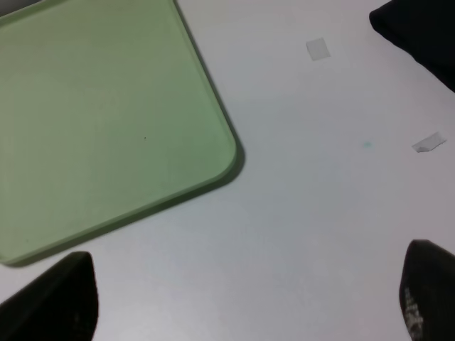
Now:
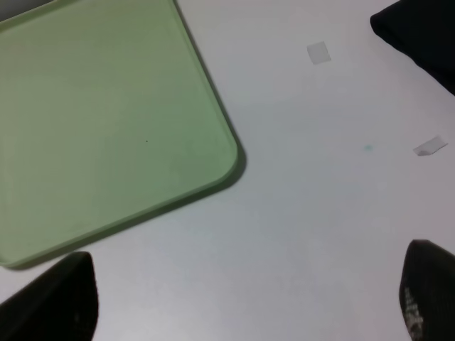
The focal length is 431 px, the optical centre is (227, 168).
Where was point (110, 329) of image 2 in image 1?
[108, 326]
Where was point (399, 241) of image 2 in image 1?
[397, 237]
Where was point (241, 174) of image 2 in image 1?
[240, 170]
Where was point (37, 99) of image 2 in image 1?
[35, 96]
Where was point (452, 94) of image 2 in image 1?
[452, 91]
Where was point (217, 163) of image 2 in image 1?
[216, 160]
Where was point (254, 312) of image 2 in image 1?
[252, 309]
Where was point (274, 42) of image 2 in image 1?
[273, 39]
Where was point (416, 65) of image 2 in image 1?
[416, 61]
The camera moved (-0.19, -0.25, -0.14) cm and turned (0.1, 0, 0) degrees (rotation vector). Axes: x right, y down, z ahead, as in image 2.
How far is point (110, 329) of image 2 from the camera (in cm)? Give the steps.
Match in image 1: (108, 326)
Lens distortion: small
With the camera's turn undone = (108, 326) rotated by (-0.1, 0, 0) degrees = (108, 327)
Disparity in x = 108 - 110 = -2 px, too small to triangulate
Depth by eye ≈ 36.4 cm
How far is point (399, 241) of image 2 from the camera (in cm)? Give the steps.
Match in image 1: (397, 237)
Lens distortion: small
With the camera's turn undone = (397, 237) rotated by (-0.1, 0, 0) degrees = (397, 238)
Disparity in y = 238 - 241 = -3 px, too small to triangulate
Depth by eye ≈ 35.4 cm
